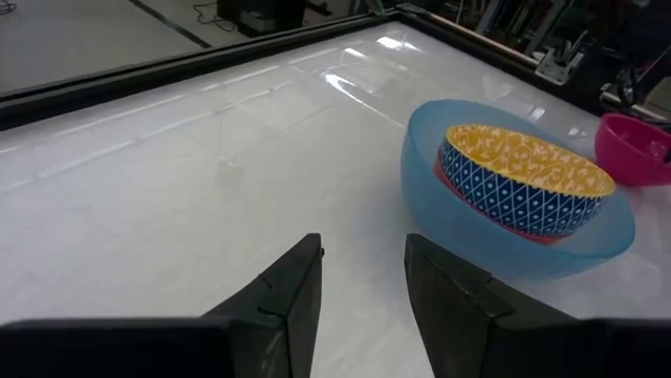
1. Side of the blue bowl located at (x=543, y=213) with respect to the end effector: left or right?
Right
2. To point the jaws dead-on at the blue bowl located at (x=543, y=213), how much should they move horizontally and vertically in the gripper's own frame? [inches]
Right by 4.7 inches and down by 1.2 inches
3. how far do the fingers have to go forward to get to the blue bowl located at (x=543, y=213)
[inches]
Around 3.9 inches
